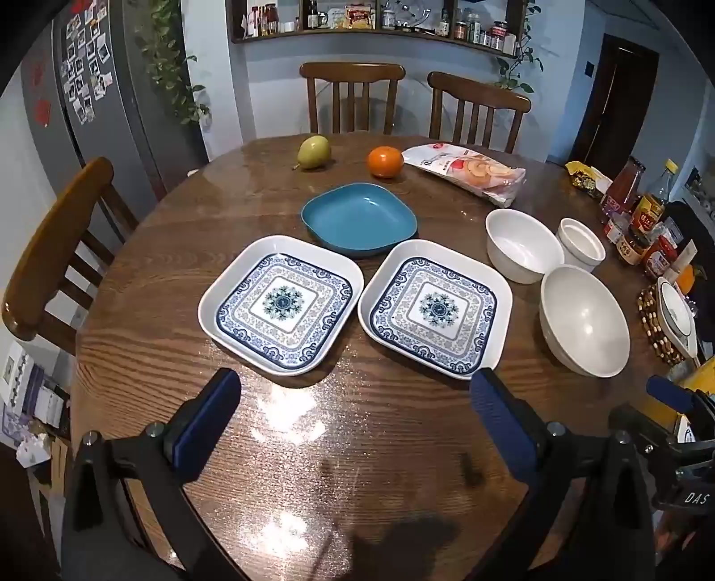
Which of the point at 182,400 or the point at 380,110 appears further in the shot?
the point at 380,110

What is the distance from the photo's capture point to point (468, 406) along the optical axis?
0.719 ft

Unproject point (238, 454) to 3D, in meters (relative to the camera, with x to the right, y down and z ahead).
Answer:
(-0.101, 0.137, 0.186)

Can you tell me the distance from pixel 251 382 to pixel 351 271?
6.00 inches

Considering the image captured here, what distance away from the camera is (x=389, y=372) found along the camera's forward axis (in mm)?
240

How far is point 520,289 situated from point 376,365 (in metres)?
0.209

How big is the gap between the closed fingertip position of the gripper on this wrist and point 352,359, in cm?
11.9

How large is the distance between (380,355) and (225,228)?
0.926 ft

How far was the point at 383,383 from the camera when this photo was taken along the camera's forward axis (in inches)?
9.18

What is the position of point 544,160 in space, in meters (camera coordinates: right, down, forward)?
(1.158, -0.829, 1.279)

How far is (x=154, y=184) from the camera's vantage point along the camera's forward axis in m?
0.865

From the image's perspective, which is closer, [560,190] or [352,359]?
[352,359]

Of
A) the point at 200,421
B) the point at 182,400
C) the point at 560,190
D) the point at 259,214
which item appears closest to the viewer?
the point at 200,421

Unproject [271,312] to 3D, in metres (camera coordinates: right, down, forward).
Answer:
(-0.089, 0.020, 0.269)

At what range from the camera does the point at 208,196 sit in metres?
0.411

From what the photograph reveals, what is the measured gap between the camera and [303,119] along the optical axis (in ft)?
3.995

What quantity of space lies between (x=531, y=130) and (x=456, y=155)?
49.52 inches

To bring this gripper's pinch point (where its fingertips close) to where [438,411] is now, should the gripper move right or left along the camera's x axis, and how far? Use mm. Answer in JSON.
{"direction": "right", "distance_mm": 70}

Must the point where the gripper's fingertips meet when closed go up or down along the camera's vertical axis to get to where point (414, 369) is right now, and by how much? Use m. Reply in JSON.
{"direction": "down", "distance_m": 0.036}

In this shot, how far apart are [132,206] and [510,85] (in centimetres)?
190.3

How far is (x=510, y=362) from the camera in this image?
0.803 feet

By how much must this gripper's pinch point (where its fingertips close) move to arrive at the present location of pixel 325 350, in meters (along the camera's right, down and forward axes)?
(-0.029, 0.014, 0.099)

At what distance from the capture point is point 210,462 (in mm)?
178

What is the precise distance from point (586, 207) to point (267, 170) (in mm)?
719

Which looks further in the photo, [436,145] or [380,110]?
[380,110]

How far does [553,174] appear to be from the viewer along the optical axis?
54.8 cm

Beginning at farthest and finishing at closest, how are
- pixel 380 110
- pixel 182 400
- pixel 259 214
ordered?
pixel 380 110 > pixel 259 214 > pixel 182 400
